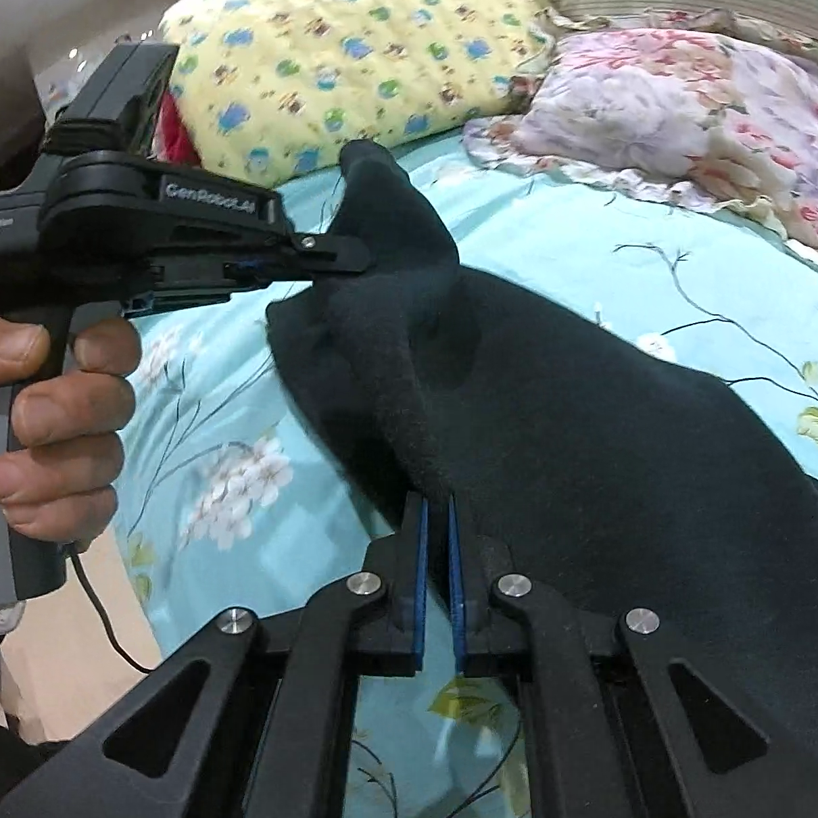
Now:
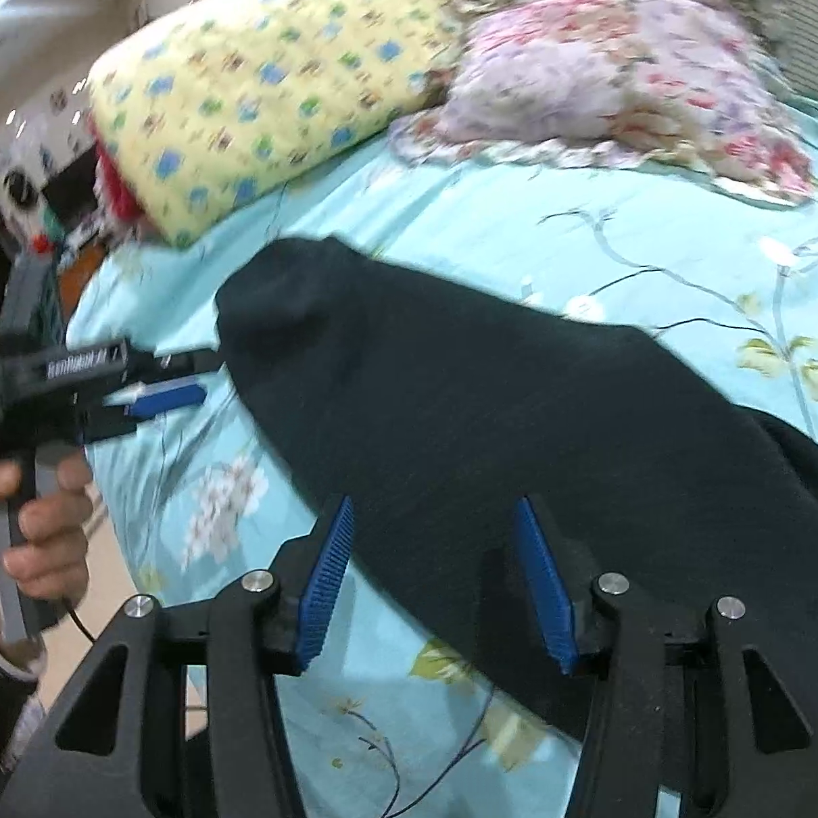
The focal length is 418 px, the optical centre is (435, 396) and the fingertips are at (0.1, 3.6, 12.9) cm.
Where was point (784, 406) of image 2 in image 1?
out of view
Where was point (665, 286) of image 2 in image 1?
[735, 339]
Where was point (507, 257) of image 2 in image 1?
[579, 280]
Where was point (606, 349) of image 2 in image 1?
[682, 391]
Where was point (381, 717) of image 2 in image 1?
[387, 751]
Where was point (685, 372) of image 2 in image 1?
[763, 431]
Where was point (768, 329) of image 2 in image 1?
out of view
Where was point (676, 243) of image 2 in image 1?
[746, 298]
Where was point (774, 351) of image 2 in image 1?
out of view
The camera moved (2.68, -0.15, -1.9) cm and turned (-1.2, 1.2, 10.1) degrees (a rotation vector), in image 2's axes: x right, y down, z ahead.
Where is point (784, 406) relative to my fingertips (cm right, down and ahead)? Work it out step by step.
Match in image 1: out of view, so can't triangulate
Estimated depth ≈ 16.1 cm
Right of the camera ≈ 18.3 cm
Down from the camera ≈ 0.6 cm
From the fingertips = (right, down, depth) - fingertips = (18.3, 0.6, 16.1) - (0.1, 3.6, 12.9) = (18.2, -3.0, 3.2) cm
Between the fingers? no
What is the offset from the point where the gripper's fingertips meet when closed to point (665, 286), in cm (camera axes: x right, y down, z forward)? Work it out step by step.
Match in image 1: (735, 339)
Lens distortion: too large to triangulate
Estimated depth ≈ 23.3 cm
Right of the camera ≈ 14.8 cm
Down from the camera ≈ -7.1 cm
From the fingertips = (right, down, depth) - fingertips = (14.8, -7.1, 23.3) - (0.1, 3.6, 12.9) = (14.7, -10.7, 10.4) cm
Between the fingers? no
